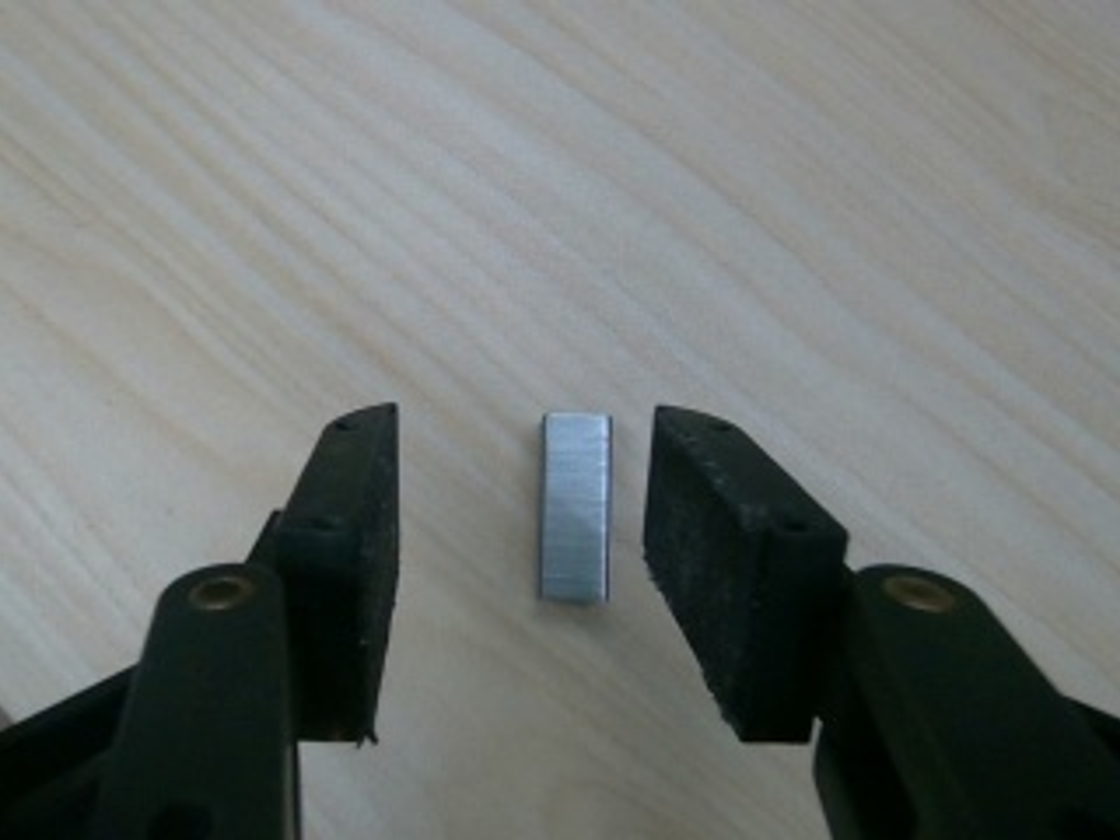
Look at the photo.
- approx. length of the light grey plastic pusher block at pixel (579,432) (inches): 1.3
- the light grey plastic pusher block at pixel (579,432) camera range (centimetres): 14.1
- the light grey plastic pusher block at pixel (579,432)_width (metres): 0.011
